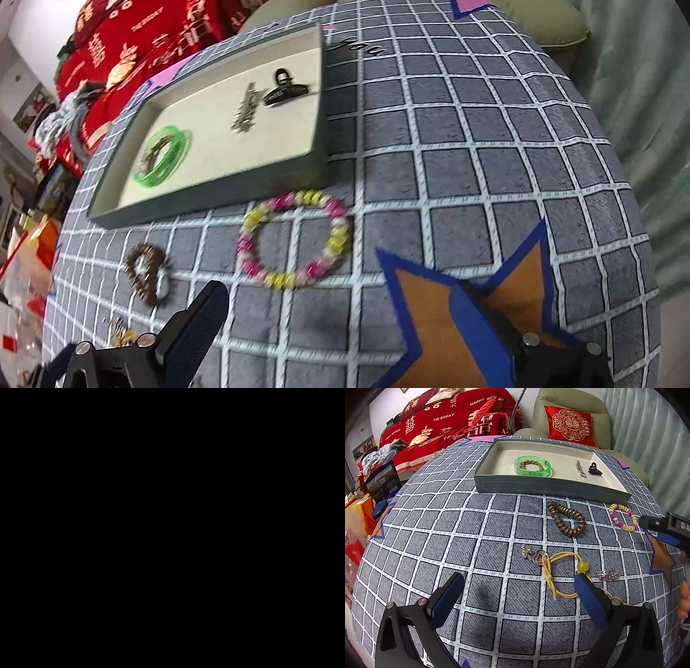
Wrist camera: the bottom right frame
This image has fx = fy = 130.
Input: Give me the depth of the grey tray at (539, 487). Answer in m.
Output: Estimated at 0.193 metres.
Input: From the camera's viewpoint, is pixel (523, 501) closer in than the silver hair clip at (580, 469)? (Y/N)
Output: Y.
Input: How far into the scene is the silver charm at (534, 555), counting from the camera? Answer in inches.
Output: Maybe 5.7 inches.
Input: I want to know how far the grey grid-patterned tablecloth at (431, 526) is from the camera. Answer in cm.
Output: Roughly 16.7 centimetres.
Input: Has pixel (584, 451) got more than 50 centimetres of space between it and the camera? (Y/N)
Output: N.
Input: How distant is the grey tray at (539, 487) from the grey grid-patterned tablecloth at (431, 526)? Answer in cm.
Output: approx 17.5 centimetres
